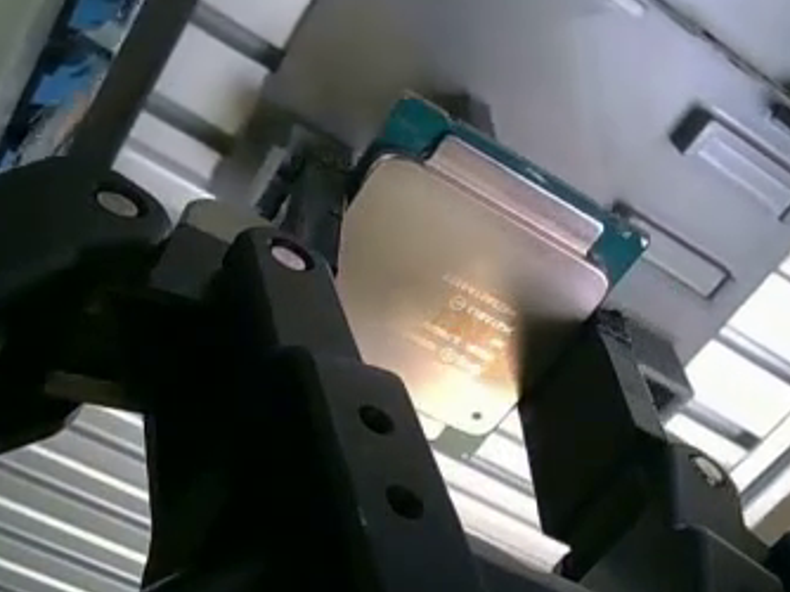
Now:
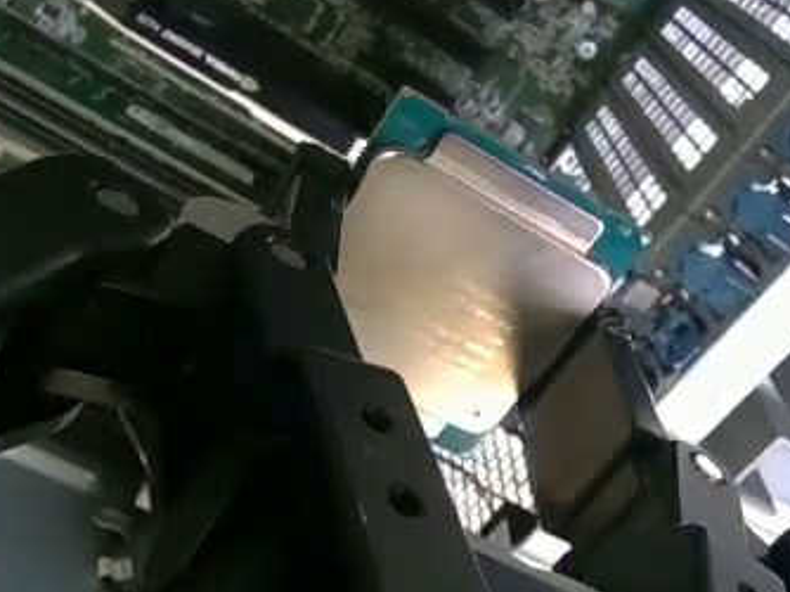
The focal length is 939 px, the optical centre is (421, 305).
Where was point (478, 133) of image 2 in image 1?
moved
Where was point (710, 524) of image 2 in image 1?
on the gripper
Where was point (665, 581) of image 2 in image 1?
on the gripper
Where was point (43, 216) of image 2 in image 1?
on the gripper
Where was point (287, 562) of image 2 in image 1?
on the gripper
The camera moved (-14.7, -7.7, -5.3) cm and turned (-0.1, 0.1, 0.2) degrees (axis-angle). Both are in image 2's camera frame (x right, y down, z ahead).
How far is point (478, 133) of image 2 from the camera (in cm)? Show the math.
In image 1: it moved, so can't triangulate
Depth by eye ≈ 13.2 cm
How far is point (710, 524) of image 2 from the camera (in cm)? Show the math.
In image 1: it moves with the camera, so can't triangulate
Depth by eye ≈ 10.5 cm
